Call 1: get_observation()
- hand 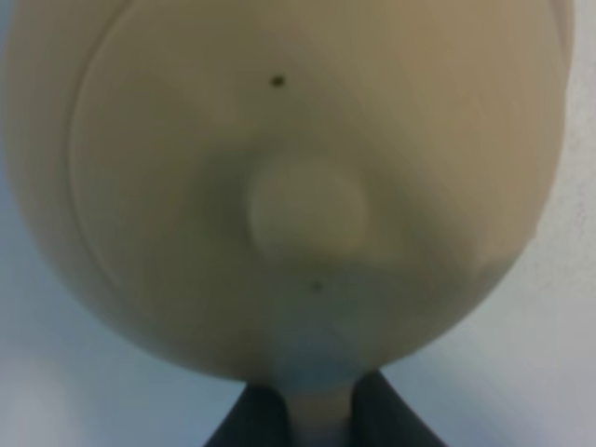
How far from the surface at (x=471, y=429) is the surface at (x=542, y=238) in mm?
75 millimeters
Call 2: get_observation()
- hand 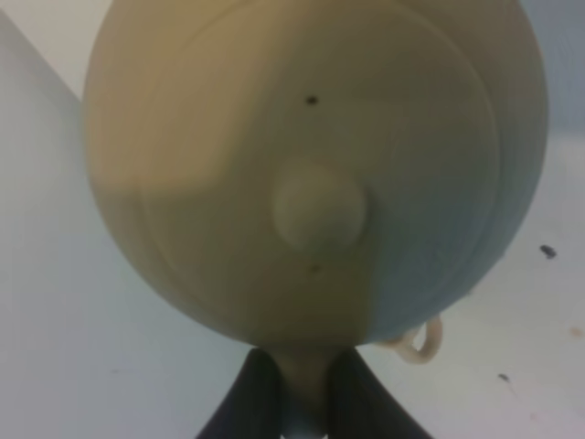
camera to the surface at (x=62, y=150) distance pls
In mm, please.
348 millimeters
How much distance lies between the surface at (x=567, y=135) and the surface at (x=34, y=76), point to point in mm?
295 millimeters
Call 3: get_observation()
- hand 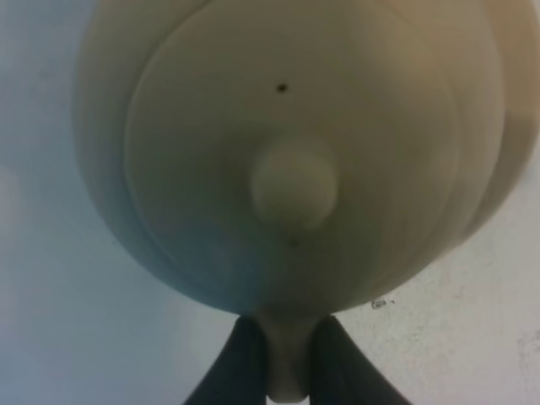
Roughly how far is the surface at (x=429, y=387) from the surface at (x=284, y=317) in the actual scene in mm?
103 millimeters
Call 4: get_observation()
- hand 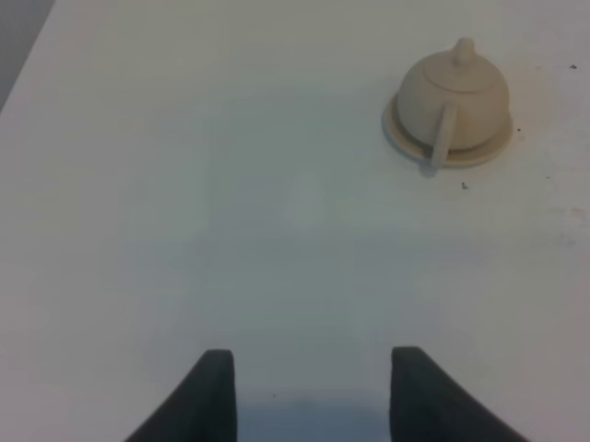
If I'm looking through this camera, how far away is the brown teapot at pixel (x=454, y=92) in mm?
431 millimeters
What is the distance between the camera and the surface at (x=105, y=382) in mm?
365 millimeters
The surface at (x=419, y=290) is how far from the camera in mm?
398 millimeters
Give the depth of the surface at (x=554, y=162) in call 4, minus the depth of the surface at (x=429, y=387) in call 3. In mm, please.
287 millimeters
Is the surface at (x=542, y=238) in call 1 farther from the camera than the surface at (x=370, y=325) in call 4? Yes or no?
no
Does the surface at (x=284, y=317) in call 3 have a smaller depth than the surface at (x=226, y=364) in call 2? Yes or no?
yes
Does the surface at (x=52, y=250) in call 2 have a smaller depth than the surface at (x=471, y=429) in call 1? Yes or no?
no
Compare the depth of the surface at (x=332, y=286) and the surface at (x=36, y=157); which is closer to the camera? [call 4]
the surface at (x=332, y=286)
